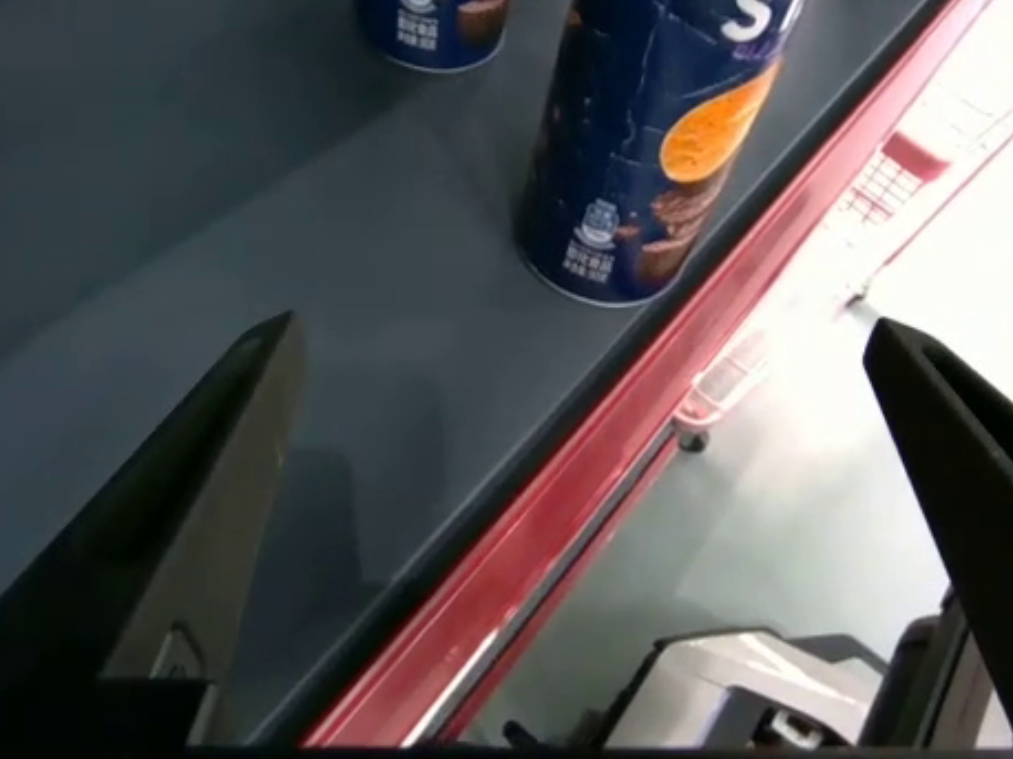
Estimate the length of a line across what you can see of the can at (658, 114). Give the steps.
Physical span ≈ 5.7 cm
Opposite edges: (555, 72), (739, 147)
Span in the image = √((739 − 555)² + (147 − 72)²) = 199 px
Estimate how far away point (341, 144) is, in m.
0.278
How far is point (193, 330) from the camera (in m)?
0.230
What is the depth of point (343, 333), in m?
0.238
